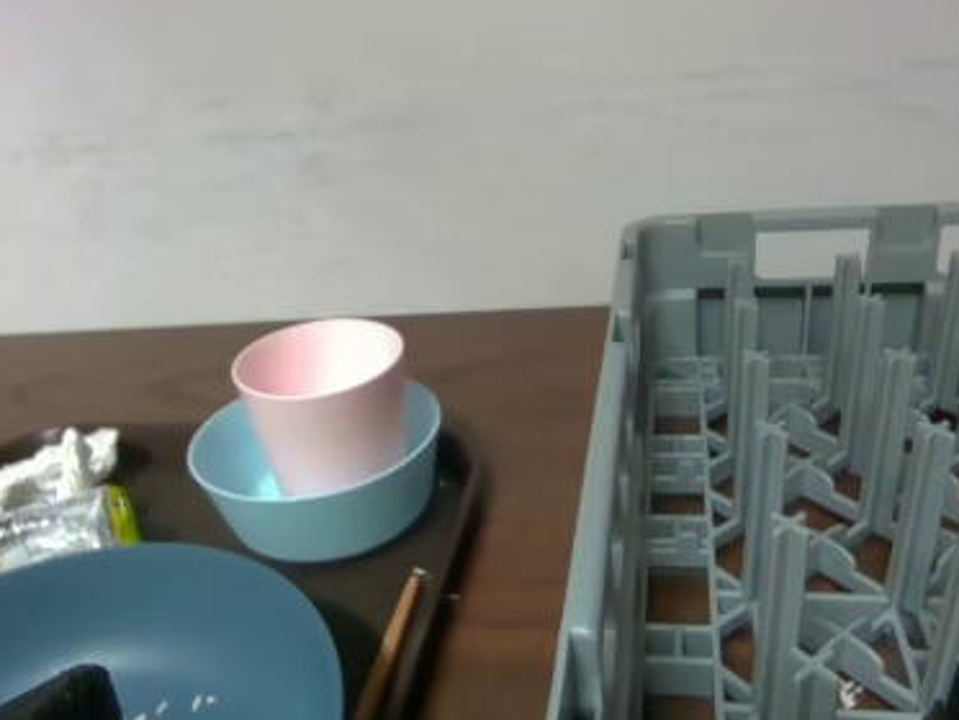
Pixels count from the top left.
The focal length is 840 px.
Relative to the photo, should the light blue bowl at (330,525) be pushed down or up so it arrives at the pink cup?
Up

Is the pink cup broader than 5 inches? (Y/N)
N

Should the pink cup go left or right if it is to be horizontally centred in this photo?
Right

